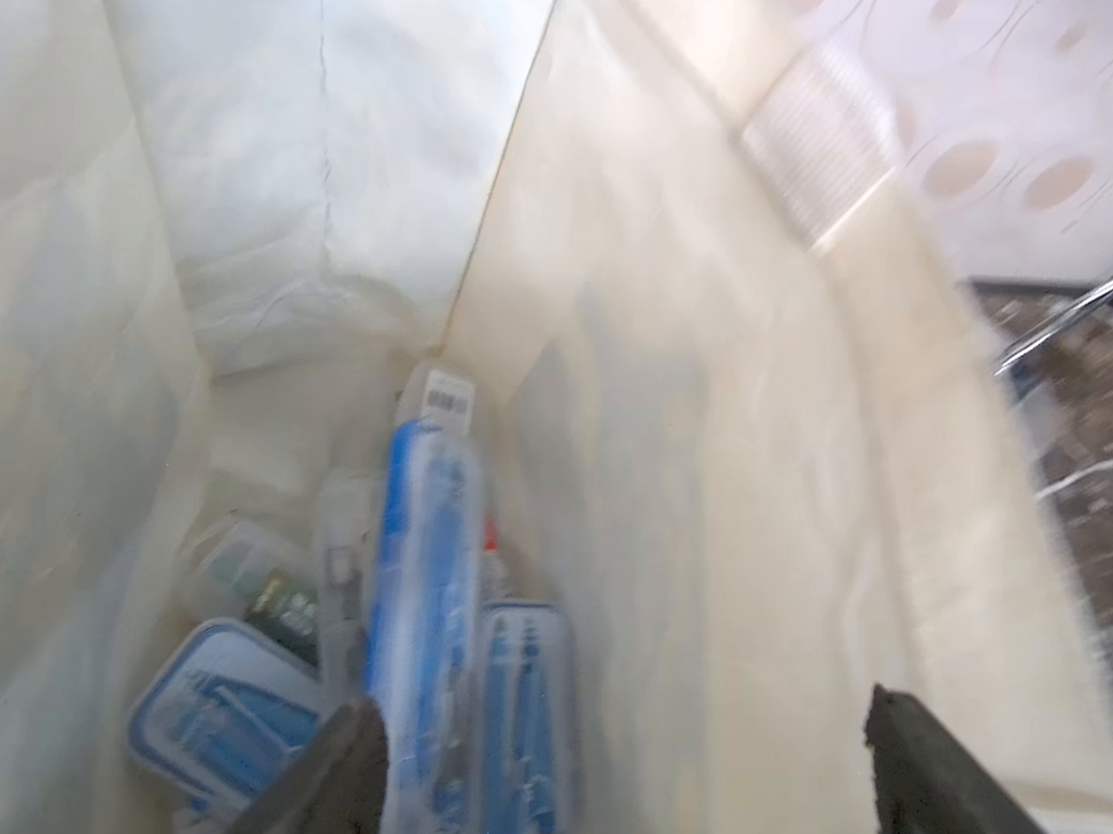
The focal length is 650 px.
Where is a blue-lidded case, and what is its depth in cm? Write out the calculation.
Pixel: (423, 617)
Edge pixels: (365, 681), (474, 686)
Size in pixels = sqrt((474 - 365)^2 + (686 - 681)^2) = 109 px
True size ≈ 4.0 cm
Depth = focal length * true size / size in pixels = 650 * 4.0 / 109 = 23.9 cm
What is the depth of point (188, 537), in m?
0.282
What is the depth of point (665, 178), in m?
0.208
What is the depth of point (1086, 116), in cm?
51.3
